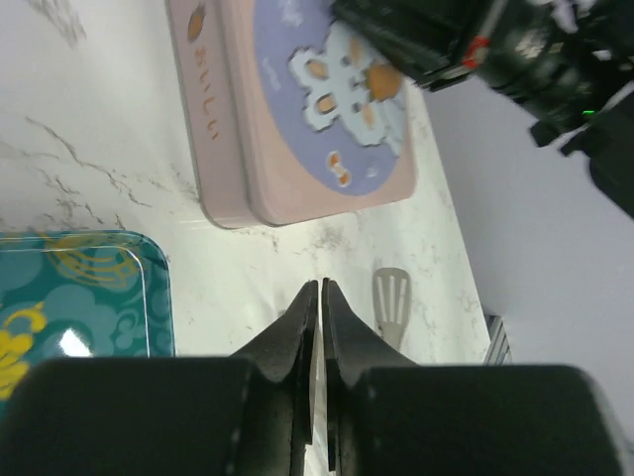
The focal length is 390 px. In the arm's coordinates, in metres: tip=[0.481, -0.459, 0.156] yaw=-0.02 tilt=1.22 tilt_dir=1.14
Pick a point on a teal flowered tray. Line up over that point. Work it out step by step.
Teal flowered tray: at (86, 293)
Spot straight below the gripper: (171, 293)
Error right in the image ≈ -0.047 m
Error up in the image ≈ 0.000 m
Image right, in the arm's axes = (cos(yaw), sin(yaw)) = (cos(-0.02), sin(-0.02)) = (1.000, -0.020)
Image up, in the arm's axes = (-sin(yaw), cos(yaw)) = (0.020, 1.000)
Move = error right * image right + error up * image up = -0.047 * (1.000, -0.020) + 0.000 * (0.020, 1.000) = (-0.047, 0.001) m
Target = tip + move = (0.481, -0.459) + (-0.047, 0.001) = (0.434, -0.458) m
Distance to move = sqrt((-0.047)^2 + 0.001^2) = 0.047 m
Lined up before the move (within 0.02 m)? 0.047 >= 0.02, so no
